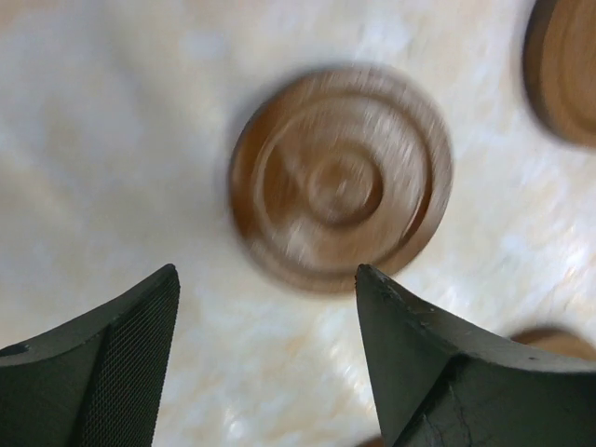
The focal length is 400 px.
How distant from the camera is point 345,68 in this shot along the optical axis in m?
0.178

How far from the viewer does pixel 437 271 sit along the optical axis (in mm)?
232

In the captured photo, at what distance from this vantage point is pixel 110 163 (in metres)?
0.163

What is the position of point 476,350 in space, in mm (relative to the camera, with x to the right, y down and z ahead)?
(32, 23, 75)

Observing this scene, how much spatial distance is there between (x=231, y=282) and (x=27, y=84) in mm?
120

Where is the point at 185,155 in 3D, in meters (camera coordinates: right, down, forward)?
(-0.049, -0.030, 0.171)

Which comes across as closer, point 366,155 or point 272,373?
point 366,155

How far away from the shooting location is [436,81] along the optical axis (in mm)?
193

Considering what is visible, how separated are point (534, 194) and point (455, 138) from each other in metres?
0.064

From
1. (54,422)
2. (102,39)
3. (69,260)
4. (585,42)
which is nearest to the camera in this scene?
(54,422)

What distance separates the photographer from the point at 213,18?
0.514 feet

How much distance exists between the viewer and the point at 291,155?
0.590 feet

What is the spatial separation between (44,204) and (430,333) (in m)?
0.156

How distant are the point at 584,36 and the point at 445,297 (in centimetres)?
14.6

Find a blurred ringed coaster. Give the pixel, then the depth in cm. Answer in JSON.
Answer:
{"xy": [341, 178], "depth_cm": 19.2}

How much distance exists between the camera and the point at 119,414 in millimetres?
87

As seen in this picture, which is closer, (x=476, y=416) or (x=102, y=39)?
(x=476, y=416)

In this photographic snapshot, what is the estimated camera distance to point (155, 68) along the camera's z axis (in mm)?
156
